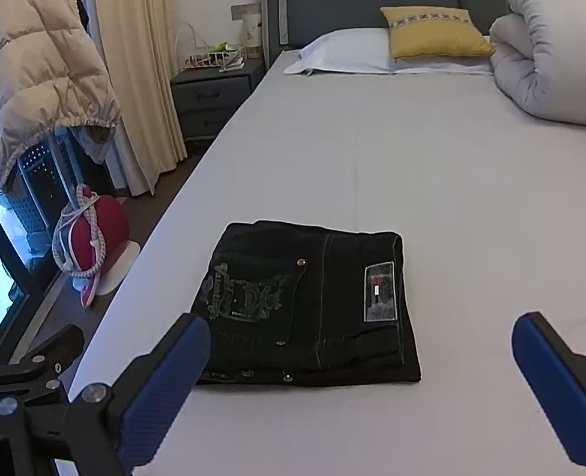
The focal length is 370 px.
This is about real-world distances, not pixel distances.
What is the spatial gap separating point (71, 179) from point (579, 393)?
143.3cm

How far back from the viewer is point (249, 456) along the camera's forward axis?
11.91 inches

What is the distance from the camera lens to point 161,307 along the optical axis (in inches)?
18.11

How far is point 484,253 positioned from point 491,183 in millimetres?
201

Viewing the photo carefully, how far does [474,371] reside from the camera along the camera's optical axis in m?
0.334

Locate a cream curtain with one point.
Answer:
(131, 2)

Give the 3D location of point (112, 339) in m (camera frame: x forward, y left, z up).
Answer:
(0.421, 0.235, -0.132)

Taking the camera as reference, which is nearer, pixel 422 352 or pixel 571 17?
pixel 422 352

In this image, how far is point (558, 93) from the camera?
2.270 feet

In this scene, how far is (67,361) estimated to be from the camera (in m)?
0.129

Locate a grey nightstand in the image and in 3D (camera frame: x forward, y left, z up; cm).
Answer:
[212, 98], at (164.9, 40.3, 65.1)

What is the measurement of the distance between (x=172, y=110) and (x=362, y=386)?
65.98 inches

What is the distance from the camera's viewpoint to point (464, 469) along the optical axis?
0.843 ft

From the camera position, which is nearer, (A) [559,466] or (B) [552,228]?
(A) [559,466]

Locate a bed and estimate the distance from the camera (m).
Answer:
(480,212), 0.533 m

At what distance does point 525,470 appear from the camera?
0.237 metres

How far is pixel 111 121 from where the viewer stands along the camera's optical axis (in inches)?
40.19

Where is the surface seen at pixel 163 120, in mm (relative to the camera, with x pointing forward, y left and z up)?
(1636, 645, 540)

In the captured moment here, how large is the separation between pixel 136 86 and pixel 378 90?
109.4 centimetres

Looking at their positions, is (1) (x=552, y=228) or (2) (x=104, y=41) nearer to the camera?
(1) (x=552, y=228)
